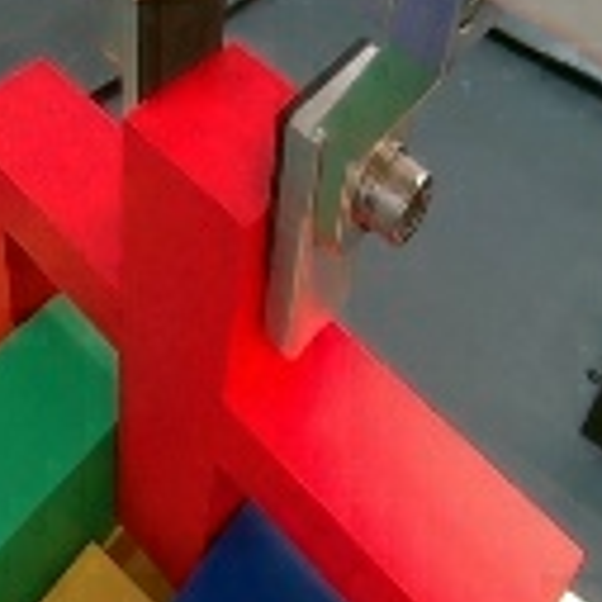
> I want to know how far point (215, 173) is from the camera. Reply in plain English.
Around 123 mm.
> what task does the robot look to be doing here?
Gripping or handling colored blocks
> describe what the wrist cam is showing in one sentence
A metal gripper finger with a bolt is up against a red cross-shaped block, with green, blue and yellow blocks below it and a grey surface behind.
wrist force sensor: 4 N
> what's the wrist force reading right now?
The wrist force sensor reads 4 N.
> What's the camera depth reading for point (291, 319)? Reply in plain English.
I'd estimate 127 mm.
> What depth would a depth sensor at the camera report for point (234, 447)? Reply in plain English.
About 141 mm.
